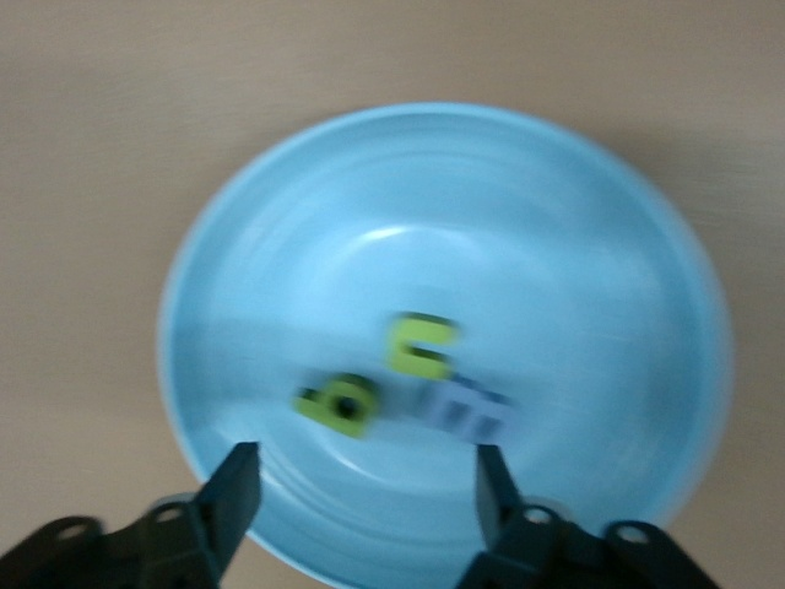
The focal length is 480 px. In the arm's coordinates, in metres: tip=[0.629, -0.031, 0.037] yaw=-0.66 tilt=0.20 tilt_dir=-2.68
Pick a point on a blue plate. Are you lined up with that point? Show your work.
Blue plate: at (481, 217)
Going straight down, the gripper lands at: (379, 424)
Gap right in the picture ~ 0.040 m
Gap up in the picture ~ 0.087 m
Picture right, in the arm's axes = (cos(yaw), sin(yaw)) = (cos(-0.66), sin(-0.66)) = (0.790, -0.613)
Picture up, in the arm's axes = (-sin(yaw), cos(yaw)) = (0.613, 0.790)
Move = gap right * picture right + gap up * picture up = 0.040 * (0.790, -0.613) + 0.087 * (0.613, 0.790) = (0.085, 0.044) m
New position = tip + move = (0.629, -0.031) + (0.085, 0.044) = (0.714, 0.013) m
Length of the move = sqrt(0.085**2 + 0.044**2) = 0.096 m
Lined up (within 0.02 m)? 0.096 >= 0.02, so no
